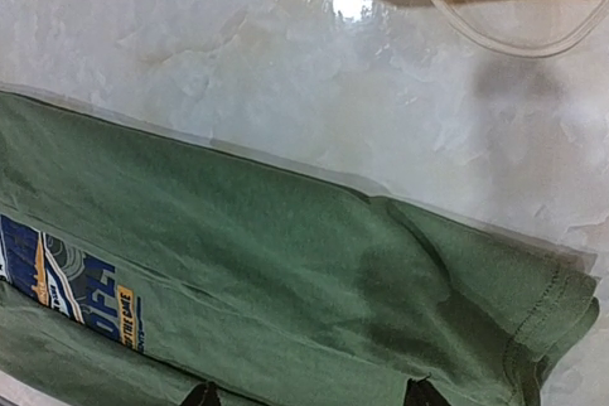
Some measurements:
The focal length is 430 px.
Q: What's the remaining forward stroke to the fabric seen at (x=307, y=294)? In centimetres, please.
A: 10.2 centimetres.
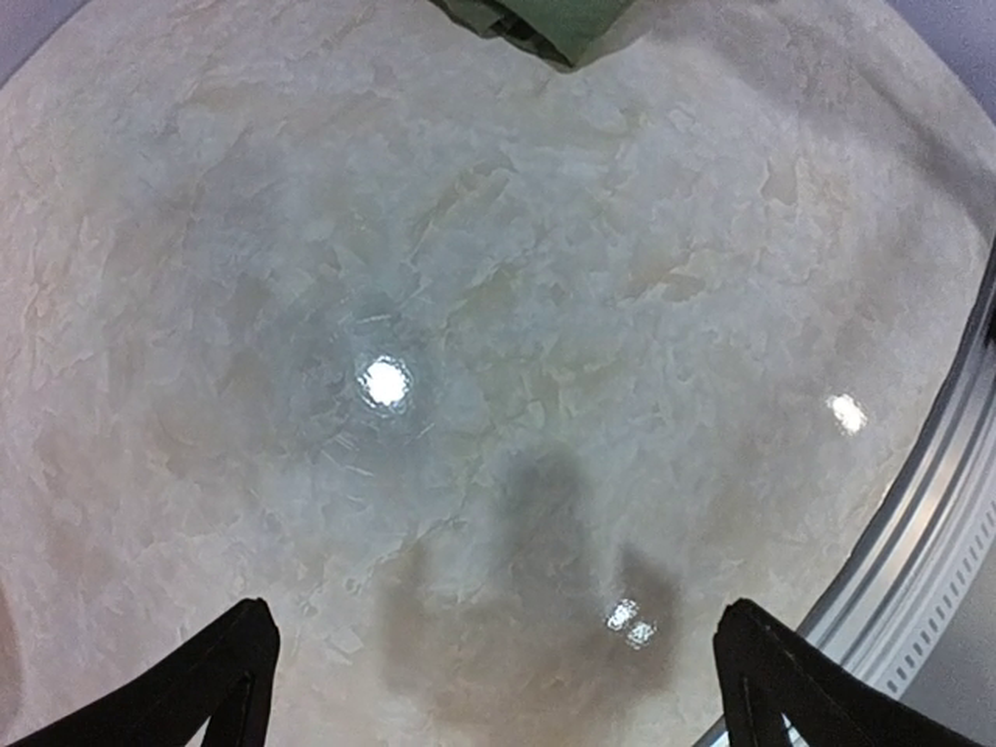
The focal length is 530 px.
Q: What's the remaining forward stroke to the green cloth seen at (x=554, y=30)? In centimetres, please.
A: 27.2 centimetres.
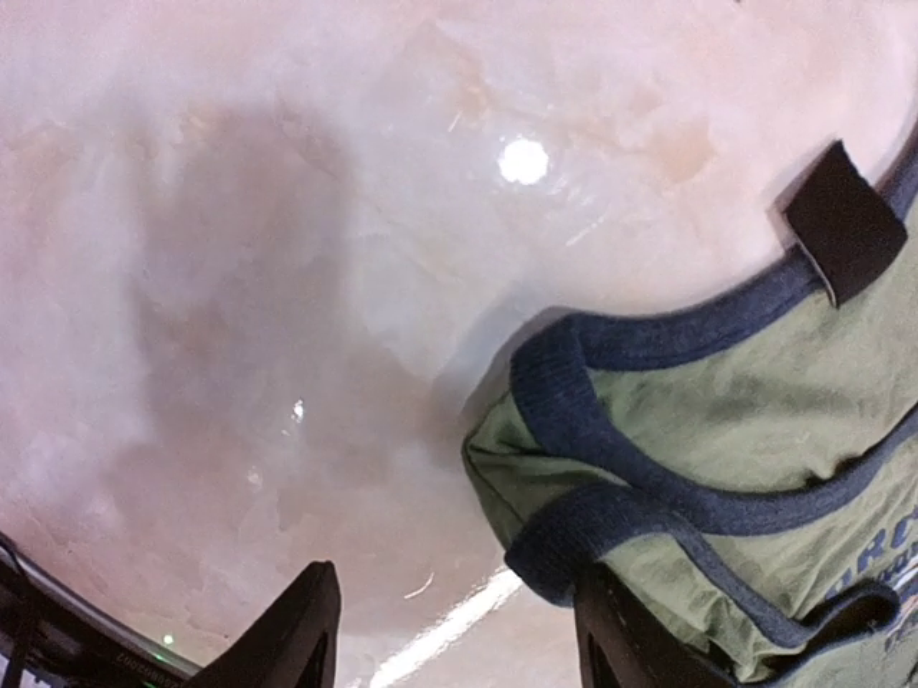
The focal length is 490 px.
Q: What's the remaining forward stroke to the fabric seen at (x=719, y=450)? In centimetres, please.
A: 4.0 centimetres.
